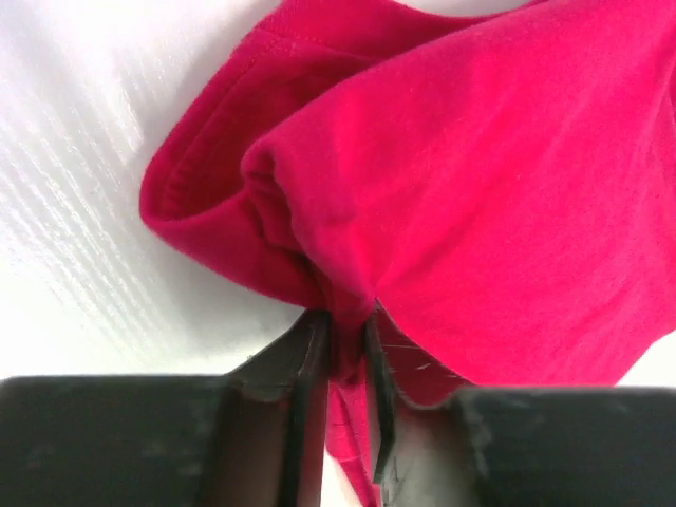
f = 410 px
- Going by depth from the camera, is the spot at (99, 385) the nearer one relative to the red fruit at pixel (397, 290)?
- I can't see the red fruit here.
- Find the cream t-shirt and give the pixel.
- I can't find the cream t-shirt in this picture.
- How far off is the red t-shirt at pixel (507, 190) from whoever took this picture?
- Around 150 millimetres
